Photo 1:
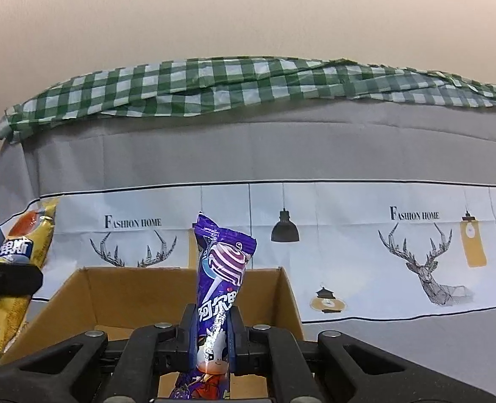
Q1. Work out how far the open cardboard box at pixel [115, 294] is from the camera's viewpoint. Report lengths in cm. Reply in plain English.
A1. The open cardboard box at pixel [115, 294] appears at a camera distance of 39.6 cm.

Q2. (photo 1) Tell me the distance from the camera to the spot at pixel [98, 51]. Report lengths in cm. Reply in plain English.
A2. The camera's distance to the spot at pixel [98, 51] comes out to 75.5 cm.

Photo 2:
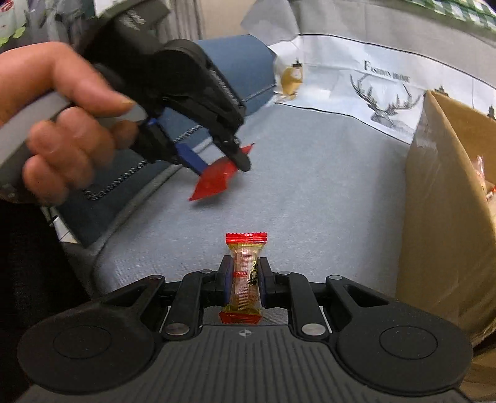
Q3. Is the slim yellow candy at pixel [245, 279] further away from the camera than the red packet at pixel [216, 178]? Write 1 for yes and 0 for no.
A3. 0

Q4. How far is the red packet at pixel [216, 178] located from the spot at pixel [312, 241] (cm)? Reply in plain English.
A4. Straight-line distance, the red packet at pixel [216, 178] to the spot at pixel [312, 241]: 11.3 cm.

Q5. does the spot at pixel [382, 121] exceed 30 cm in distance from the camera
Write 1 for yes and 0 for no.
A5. 1

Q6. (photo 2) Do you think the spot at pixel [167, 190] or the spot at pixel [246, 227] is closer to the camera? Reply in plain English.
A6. Weighing the spot at pixel [167, 190] against the spot at pixel [246, 227] for camera distance, the nearer is the spot at pixel [246, 227].

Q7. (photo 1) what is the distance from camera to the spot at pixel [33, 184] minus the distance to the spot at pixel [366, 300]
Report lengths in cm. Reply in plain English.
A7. Relative to the spot at pixel [366, 300], the spot at pixel [33, 184] is further back by 8.9 cm.

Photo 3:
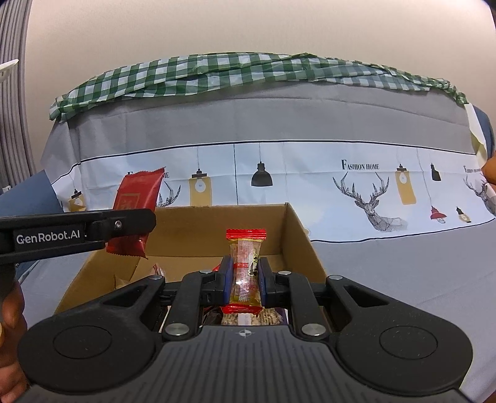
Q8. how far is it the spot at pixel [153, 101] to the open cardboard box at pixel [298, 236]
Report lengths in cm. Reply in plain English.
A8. Going straight from the spot at pixel [153, 101] to the open cardboard box at pixel [298, 236] covers 54.3 cm.

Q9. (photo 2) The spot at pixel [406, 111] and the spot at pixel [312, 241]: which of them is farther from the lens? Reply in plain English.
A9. Ranking the spot at pixel [406, 111] and the spot at pixel [312, 241] by depth, the farther comes out as the spot at pixel [406, 111].

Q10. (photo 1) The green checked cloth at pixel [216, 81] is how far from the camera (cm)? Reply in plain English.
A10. The camera's distance to the green checked cloth at pixel [216, 81] comes out to 64.3 cm.

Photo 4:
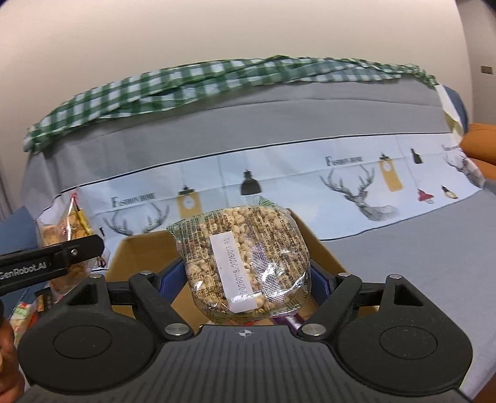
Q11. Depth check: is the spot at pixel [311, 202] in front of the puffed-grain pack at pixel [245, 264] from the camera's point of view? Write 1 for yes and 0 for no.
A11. 0

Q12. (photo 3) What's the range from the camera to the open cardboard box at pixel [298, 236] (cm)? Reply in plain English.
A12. The camera is separated from the open cardboard box at pixel [298, 236] by 31.7 cm.

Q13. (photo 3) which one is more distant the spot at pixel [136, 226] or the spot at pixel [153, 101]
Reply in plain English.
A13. Comparing the spot at pixel [136, 226] with the spot at pixel [153, 101], the object at greater depth is the spot at pixel [153, 101].

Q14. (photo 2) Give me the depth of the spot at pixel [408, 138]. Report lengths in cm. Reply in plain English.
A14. The camera's distance to the spot at pixel [408, 138] comes out to 36.5 cm.

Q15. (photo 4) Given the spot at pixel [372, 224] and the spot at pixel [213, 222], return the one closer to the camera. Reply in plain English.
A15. Between the spot at pixel [372, 224] and the spot at pixel [213, 222], the one closer to the camera is the spot at pixel [213, 222].

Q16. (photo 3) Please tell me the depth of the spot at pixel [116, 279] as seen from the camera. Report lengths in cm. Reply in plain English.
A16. The depth of the spot at pixel [116, 279] is 29.4 cm.

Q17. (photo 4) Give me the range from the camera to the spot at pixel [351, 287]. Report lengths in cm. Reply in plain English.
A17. The spot at pixel [351, 287] is at a depth of 8.1 cm.

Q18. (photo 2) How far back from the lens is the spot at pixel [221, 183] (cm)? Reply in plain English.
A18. From the lens, the spot at pixel [221, 183] is about 21.9 cm away.

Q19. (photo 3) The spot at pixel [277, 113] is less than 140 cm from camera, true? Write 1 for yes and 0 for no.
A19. 1

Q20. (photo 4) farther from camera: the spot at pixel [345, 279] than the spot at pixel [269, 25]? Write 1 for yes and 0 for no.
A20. 0

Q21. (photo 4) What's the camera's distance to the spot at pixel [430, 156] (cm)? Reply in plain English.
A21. The camera is separated from the spot at pixel [430, 156] by 65.9 cm.

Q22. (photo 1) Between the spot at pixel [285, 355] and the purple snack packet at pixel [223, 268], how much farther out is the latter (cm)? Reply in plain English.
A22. Measured from the camera, the purple snack packet at pixel [223, 268] sits behind the spot at pixel [285, 355] by 6.8 cm.

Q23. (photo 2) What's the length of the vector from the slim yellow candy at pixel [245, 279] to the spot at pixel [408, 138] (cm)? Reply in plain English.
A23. The estimated distance from the spot at pixel [408, 138] to the slim yellow candy at pixel [245, 279] is 44.1 cm.

